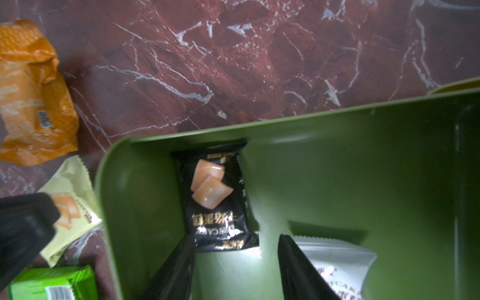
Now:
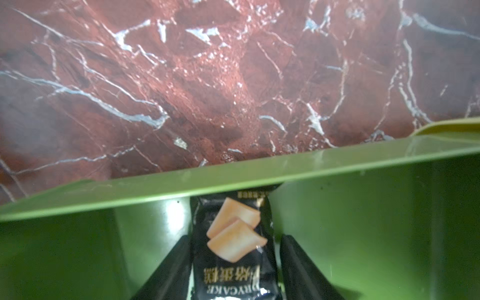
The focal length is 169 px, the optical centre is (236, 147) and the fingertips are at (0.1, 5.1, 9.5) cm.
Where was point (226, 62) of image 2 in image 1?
[257, 49]
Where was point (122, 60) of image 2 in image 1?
[181, 53]
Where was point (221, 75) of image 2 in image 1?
[253, 60]
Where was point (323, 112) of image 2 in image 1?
[339, 86]
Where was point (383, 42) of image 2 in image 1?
[395, 22]
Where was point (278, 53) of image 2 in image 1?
[300, 40]
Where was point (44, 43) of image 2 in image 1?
[130, 45]
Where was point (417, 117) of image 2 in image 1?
[431, 88]
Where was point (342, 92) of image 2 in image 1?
[356, 68]
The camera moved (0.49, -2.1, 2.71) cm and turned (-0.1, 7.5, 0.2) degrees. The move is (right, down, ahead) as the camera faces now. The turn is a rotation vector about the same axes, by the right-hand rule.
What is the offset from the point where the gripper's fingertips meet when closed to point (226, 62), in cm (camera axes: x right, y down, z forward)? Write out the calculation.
Same point in image 1: (257, 49)
Lens distortion: small, but non-square pixels can throw off triangulation
Depth by eye ≈ 9.5 cm
Right of the camera ≈ -0.5 cm
Down from the camera ≈ -4.5 cm
From the fingertips = (right, down, depth) − fingertips = (-0.5, -4.5, 9.5) − (0.1, 5.1, 9.5) = (-0.6, -9.6, 0.0) cm
Between the fingers? no
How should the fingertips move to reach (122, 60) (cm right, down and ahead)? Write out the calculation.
Same point in image 1: (181, 53)
Lens distortion: small
With the camera's turn undone = (181, 53) rotated by (0.1, -7.5, -0.2) degrees = (155, 48)
Parallax in x = 155 − 122 = 33 px
Pixels from centre = 155 − 236 = -81 px
Depth = (focal length × move right − pixels from centre × move ahead) ÷ parallax = (169 × 0.49 − (-81) × 2.71) ÷ 33 = (82.81 − (-219.51)) ÷ 33 = 302.32 ÷ 33 = 9.2 cm
Right of the camera ≈ -6.2 cm
Down from the camera ≈ -4.5 cm
From the fingertips = (right, down, depth) − fingertips = (-6.2, -4.5, 9.2) − (0.1, 5.1, 9.5) = (-6.3, -9.6, -0.3) cm
Between the fingers? no
